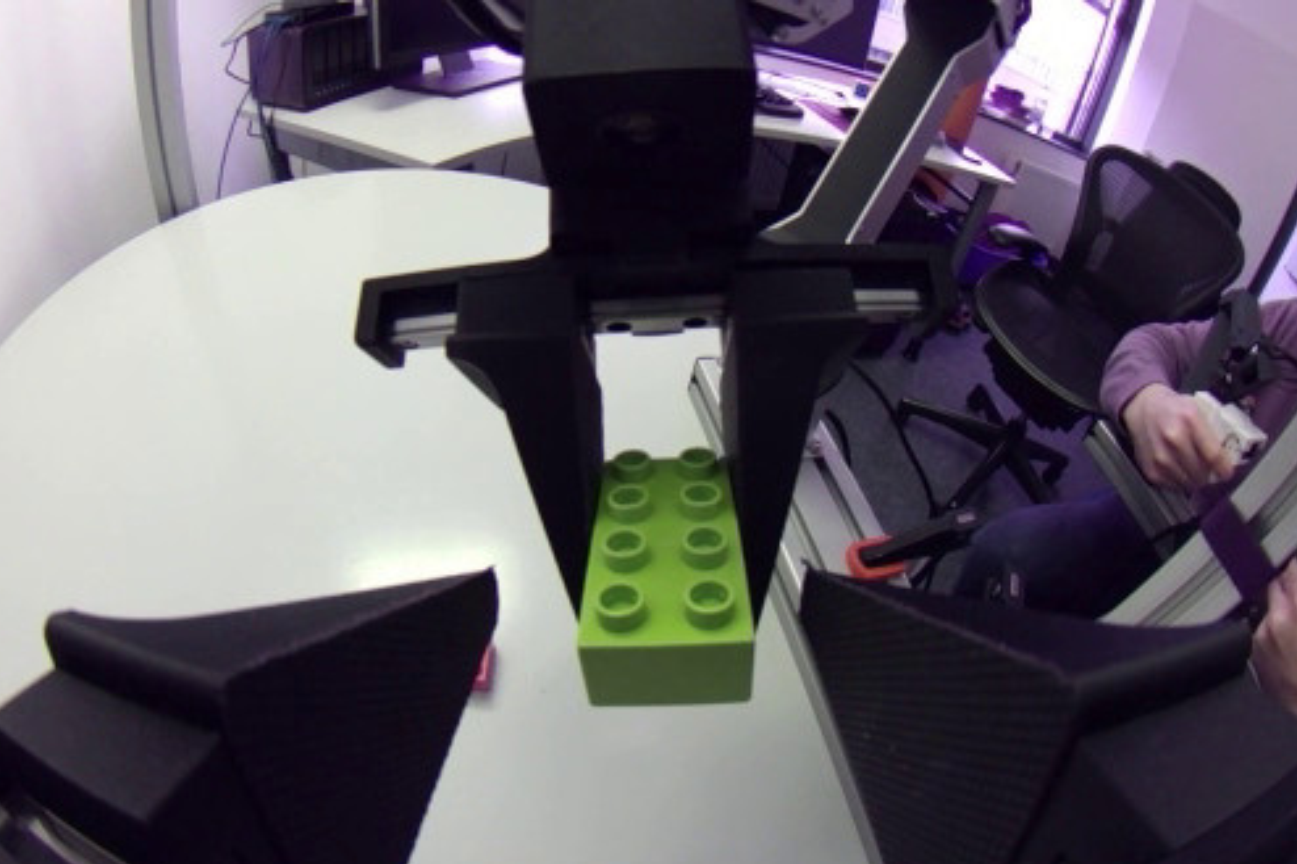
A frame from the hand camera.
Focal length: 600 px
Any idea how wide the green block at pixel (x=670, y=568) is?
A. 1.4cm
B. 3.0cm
B
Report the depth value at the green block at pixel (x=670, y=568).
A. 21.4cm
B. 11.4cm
B
